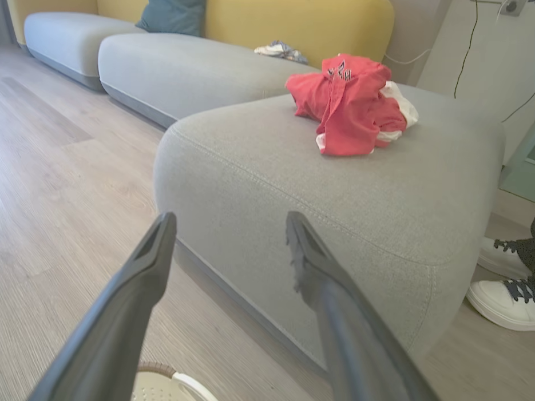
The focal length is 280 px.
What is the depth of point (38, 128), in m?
1.196
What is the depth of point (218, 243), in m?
0.495
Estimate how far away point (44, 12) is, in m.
1.960
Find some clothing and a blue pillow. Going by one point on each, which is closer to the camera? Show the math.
Clothing: pixel (339, 95), depth ≈ 42.6 cm
Blue pillow: pixel (173, 14), depth ≈ 157.6 cm
Compare the depths: 42.6 < 157.6
Answer: clothing
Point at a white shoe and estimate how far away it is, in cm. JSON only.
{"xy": [504, 300], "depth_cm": 64.9}
